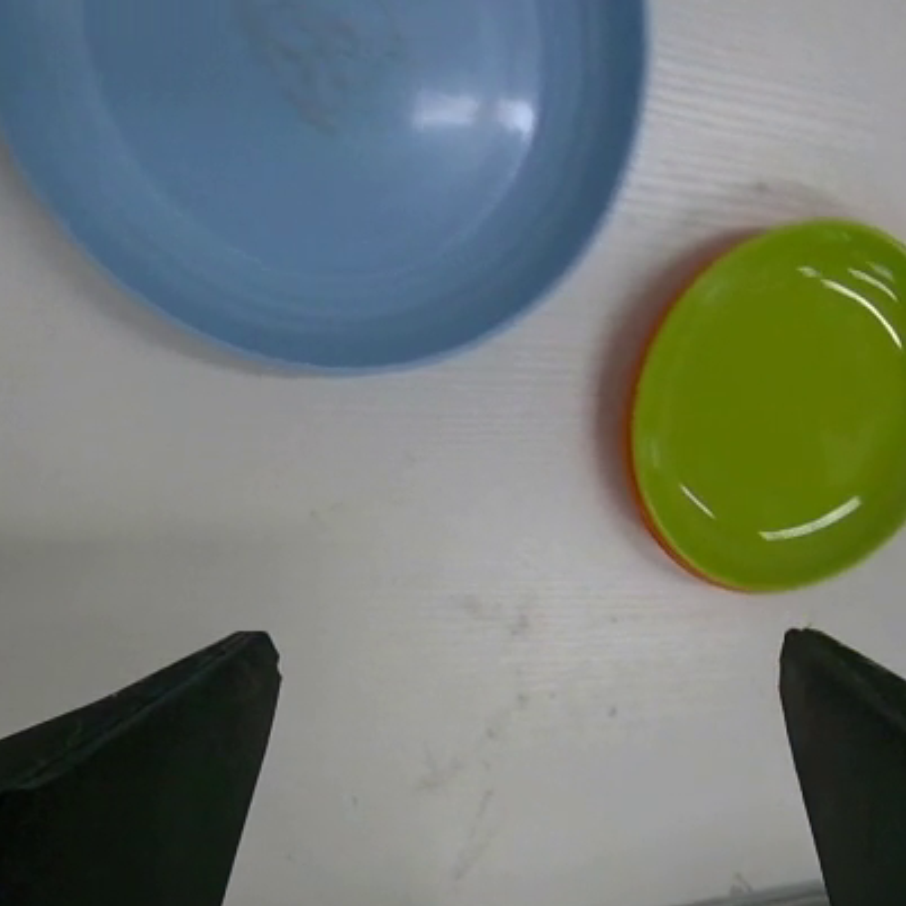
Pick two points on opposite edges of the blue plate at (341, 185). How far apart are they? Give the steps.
Real size ≈ 17.4 cm
Edges: (34, 184), (616, 184)
Apparent size = 616 − 34 = 582 px
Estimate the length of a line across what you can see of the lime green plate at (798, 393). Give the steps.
Real size ≈ 14.8 cm
Edges: (794, 226), (794, 587)
Apparent size = 587 − 226 = 361 px
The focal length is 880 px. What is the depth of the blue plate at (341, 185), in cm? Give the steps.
Distance = focal length × real size / apparent size = 880 × 17.4 / 582 = 26.3 cm
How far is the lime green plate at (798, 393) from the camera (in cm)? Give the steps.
Distance = focal length × real size / apparent size = 880 × 14.8 / 361 = 36.1 cm
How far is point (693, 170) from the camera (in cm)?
32.9
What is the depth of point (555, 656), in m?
0.38
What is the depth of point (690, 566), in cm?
36.1
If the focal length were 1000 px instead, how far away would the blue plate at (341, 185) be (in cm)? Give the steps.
Distance = focal length × real size / apparent size = 1000 × 17.4 / 582 = 29.9 cm
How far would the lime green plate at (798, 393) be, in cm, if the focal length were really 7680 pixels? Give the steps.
Distance = focal length × real size / apparent size = 7680 × 14.8 / 361 = 314.9 cm
